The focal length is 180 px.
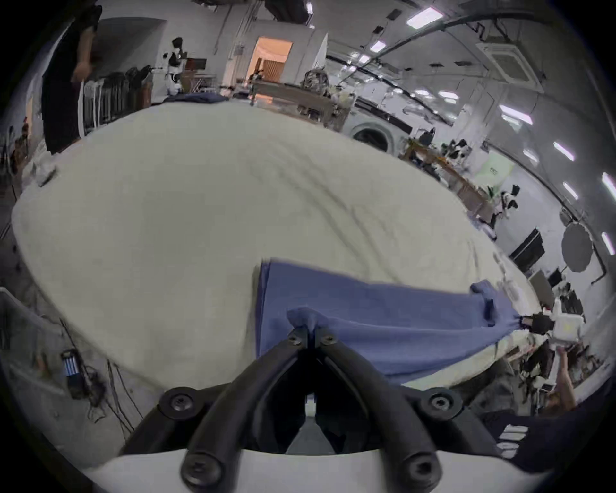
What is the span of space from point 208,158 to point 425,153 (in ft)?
6.298

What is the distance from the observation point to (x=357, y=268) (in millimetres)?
244

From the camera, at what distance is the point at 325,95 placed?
4.340ft

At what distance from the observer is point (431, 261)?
0.327m

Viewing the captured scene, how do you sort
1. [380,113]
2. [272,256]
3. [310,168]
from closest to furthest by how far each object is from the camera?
[272,256] → [310,168] → [380,113]

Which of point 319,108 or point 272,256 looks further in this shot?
point 319,108

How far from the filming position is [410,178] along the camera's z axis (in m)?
0.743

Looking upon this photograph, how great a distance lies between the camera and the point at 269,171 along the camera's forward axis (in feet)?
1.076

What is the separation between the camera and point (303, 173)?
368mm

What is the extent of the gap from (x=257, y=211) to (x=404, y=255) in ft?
0.852

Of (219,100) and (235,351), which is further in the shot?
(219,100)

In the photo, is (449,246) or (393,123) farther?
(393,123)

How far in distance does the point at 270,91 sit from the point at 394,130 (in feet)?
3.727

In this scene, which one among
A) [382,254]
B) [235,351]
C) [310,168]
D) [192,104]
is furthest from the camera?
[192,104]

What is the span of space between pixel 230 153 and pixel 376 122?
147.4 centimetres

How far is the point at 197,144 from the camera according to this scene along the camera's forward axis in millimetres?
320

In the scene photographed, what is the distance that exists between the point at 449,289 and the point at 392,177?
0.489m

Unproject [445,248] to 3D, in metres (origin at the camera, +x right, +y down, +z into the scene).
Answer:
(0.364, 0.004, 0.396)

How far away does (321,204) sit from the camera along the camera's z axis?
1.026ft

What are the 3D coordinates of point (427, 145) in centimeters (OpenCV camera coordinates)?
(150.1, -127.4, 175.3)

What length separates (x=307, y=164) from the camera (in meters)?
0.409

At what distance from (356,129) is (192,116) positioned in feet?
4.395

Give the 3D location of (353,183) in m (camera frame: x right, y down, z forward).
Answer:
(0.111, -0.157, 0.428)
